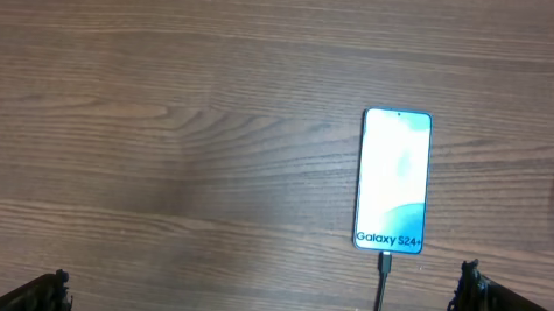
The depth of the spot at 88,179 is 0.415 meters.
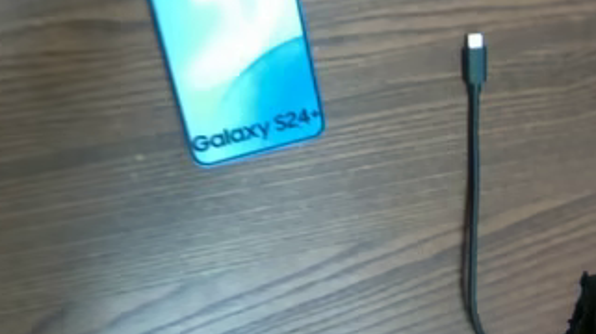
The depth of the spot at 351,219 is 0.366 meters.
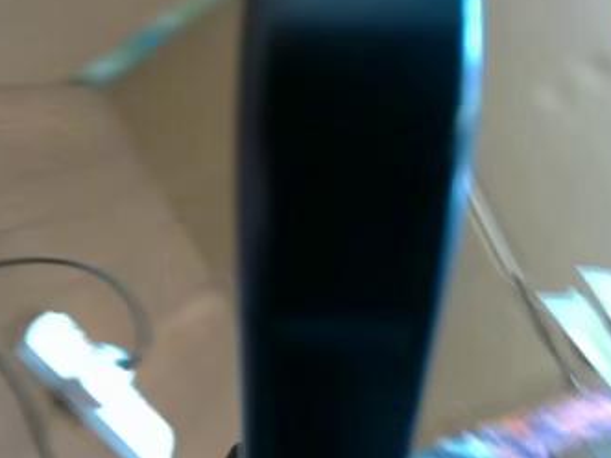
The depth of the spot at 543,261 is 0.931 meters.
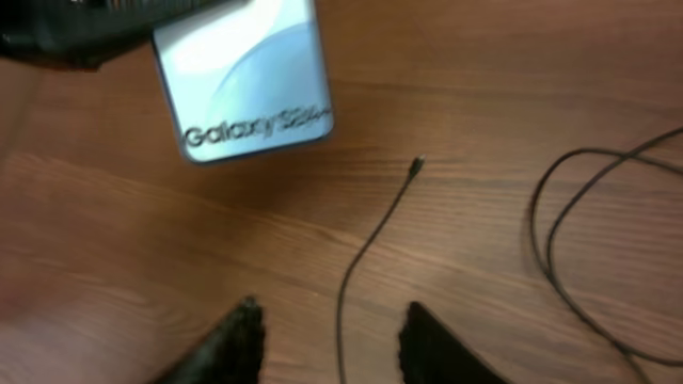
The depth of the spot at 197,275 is 0.486 meters.
